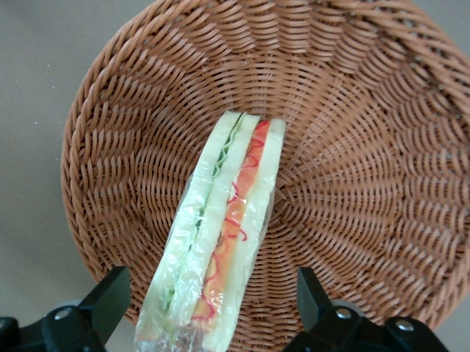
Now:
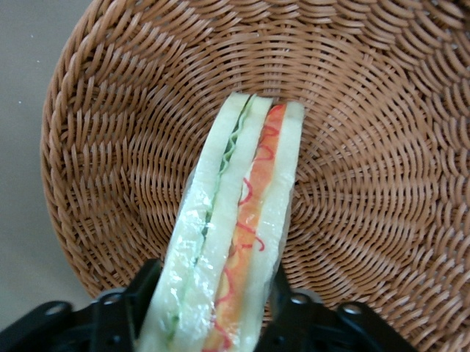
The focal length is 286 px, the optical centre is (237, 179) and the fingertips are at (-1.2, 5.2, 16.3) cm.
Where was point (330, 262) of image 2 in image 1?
[315, 255]
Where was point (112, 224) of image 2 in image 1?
[122, 229]
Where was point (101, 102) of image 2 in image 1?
[113, 122]
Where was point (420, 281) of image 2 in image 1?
[392, 268]
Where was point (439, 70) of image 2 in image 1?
[394, 90]
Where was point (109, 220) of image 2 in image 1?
[119, 225]
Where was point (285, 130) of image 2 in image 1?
[268, 142]
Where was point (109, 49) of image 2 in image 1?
[121, 78]
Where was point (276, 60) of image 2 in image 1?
[261, 83]
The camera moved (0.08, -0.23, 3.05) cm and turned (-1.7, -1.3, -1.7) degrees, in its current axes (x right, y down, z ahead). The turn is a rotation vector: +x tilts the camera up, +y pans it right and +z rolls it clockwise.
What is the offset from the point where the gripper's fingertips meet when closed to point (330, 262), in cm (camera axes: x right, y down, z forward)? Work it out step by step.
Same point in image 1: (315, 255)
Lens distortion: small
Without the rotation = (315, 255) rotated by (1.7, 1.3, 1.7) degrees = (319, 249)
Shift in y = 249 - 262 = -13 px
Pixels from centre = 249 - 179 = 70 px
Depth = (focal length * move down - pixels from centre * move ahead) / shift = (286 * (-0.23) - 70 * 3.05) / (-13) = (-65.78 - 213.5) / (-13) = -279.28 / (-13) = 21.5 cm
Right of the camera = (x - centre x) * depth / focal length = (330 - 237) * 21.5 / 286 = 7.0 cm
Down from the camera = (y - centre y) * depth / focal length = (262 - 179) * 21.5 / 286 = 6.2 cm
Offset = (right, down, depth) - fingertips = (7.0, 6.2, 21.5) - (-1.2, 5.2, 16.3) = (8.2, 1.0, 5.2) cm
If I closed now, would that point be between the fingertips? no
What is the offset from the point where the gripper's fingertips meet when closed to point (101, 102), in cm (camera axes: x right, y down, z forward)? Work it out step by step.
Same point in image 1: (113, 122)
Lens distortion: small
Without the rotation = (113, 122) rotated by (1.7, 1.3, 1.7) degrees = (122, 110)
Shift in x = 122 - 101 = 21 px
Pixels from centre = 122 - 237 = -115 px
Depth = (focal length * move right - pixels from centre * move ahead) / shift = (286 * 0.08 - (-115) * 3.05) / 21 = (22.88 - (-350.75)) / 21 = 373.63 / 21 = 17.8 cm
Right of the camera = (x - centre x) * depth / focal length = (101 - 237) * 17.8 / 286 = -8.5 cm
Down from the camera = (y - centre y) * depth / focal length = (102 - 179) * 17.8 / 286 = -4.8 cm
Offset = (right, down, depth) - fingertips = (-8.5, -4.8, 17.8) - (-1.2, 5.2, 16.3) = (-7.3, -10.0, 1.5) cm
If I closed now, would that point be between the fingertips? no
